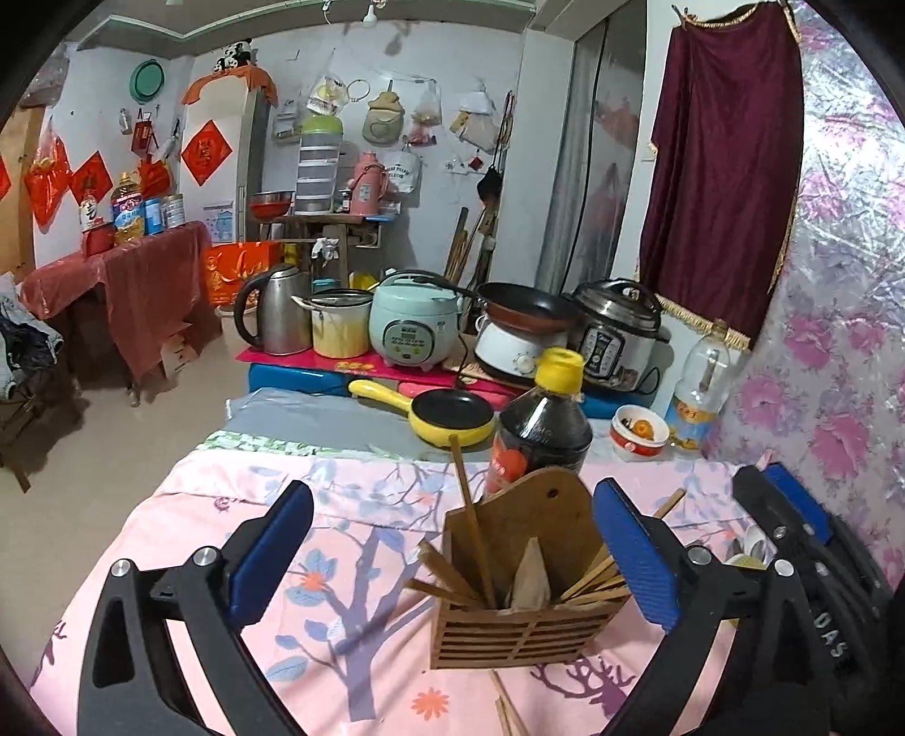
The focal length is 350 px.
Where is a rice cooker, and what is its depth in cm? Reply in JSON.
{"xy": [413, 325], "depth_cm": 74.7}
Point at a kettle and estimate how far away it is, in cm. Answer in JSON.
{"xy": [284, 325], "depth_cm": 79.2}
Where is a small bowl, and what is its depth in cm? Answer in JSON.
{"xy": [629, 445], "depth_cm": 56.1}
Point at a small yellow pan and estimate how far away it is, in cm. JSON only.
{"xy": [438, 412], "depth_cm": 60.4}
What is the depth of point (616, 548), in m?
0.090
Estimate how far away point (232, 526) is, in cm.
34.0
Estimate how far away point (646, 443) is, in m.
0.545
